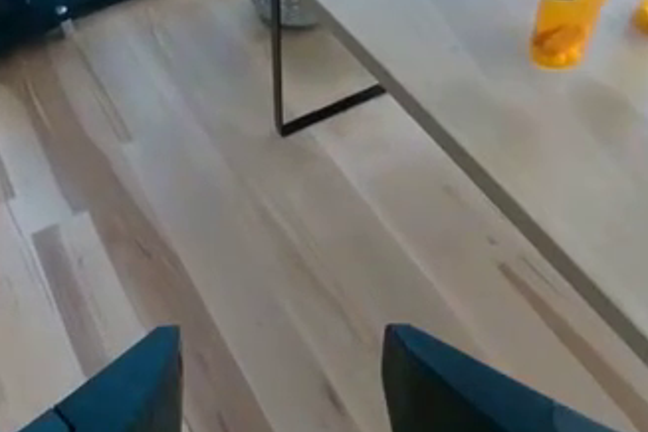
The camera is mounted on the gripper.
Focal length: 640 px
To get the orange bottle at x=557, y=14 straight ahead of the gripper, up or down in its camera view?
Up in the wrist-cam view.
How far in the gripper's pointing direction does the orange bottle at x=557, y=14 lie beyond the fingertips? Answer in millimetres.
Close to 196mm.
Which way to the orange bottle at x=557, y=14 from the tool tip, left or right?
That's right.
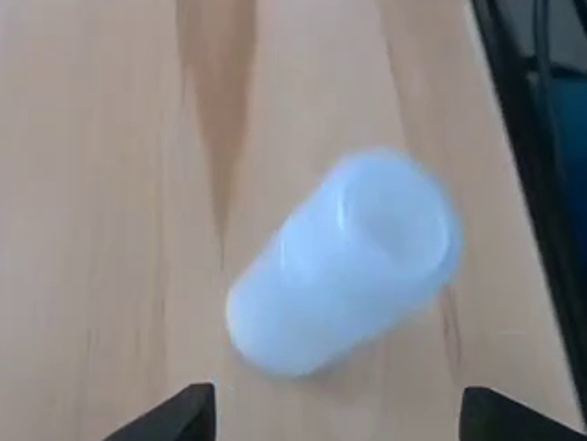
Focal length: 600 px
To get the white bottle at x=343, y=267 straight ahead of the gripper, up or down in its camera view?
Up in the wrist-cam view.
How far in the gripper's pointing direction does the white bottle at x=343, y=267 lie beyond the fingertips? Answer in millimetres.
Close to 14mm.
